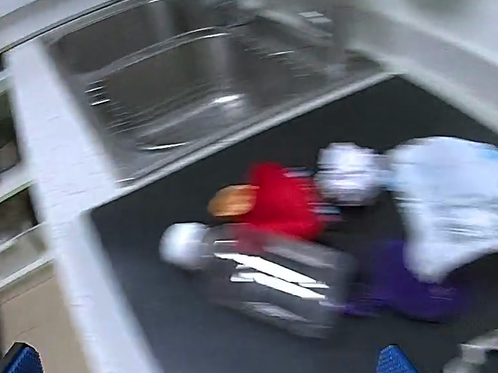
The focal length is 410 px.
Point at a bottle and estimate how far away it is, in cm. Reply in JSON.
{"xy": [292, 284], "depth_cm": 25.1}
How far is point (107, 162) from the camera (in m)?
0.455
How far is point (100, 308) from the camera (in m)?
0.322
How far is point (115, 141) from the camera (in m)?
0.484
